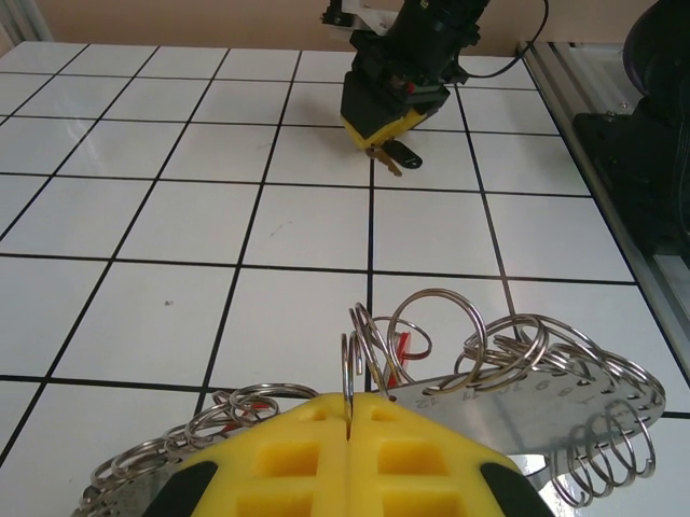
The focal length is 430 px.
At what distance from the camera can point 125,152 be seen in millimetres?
424

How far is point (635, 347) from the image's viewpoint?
11.06 inches

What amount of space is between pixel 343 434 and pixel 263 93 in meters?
0.50

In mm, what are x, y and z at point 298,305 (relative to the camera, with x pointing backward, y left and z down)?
(-302, 32, 31)

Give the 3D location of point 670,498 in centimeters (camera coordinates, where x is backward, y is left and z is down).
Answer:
(-22.2, -17.1, 12.4)

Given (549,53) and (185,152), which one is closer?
(185,152)

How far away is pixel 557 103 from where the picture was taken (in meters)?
0.49

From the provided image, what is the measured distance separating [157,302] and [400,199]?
21.4cm

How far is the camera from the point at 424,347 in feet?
0.92

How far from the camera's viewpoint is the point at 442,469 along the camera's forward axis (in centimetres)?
6.7

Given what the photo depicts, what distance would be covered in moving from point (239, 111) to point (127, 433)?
1.168 ft

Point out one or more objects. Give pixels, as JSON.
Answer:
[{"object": "keyring", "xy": [518, 405]}, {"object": "red key", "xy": [404, 345]}]

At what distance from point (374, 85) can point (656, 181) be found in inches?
10.06

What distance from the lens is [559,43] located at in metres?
0.60

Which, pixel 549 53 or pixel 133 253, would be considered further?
pixel 549 53

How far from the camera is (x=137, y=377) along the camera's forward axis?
26.5cm

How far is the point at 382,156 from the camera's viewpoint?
0.42m

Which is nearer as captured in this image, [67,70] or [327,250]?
[327,250]
